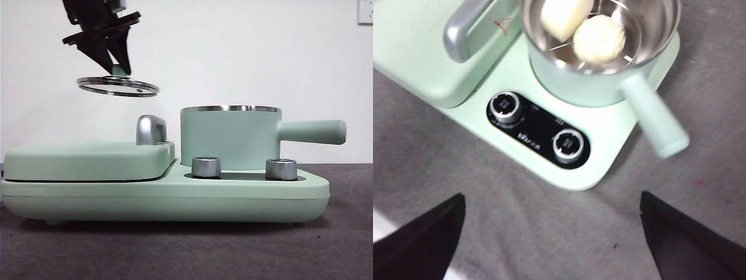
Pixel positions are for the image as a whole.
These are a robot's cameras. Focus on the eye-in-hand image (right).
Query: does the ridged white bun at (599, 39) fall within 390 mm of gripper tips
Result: yes
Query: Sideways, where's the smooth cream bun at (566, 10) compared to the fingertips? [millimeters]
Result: right: 14 mm
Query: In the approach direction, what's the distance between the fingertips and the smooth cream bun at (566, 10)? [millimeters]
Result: approximately 220 mm
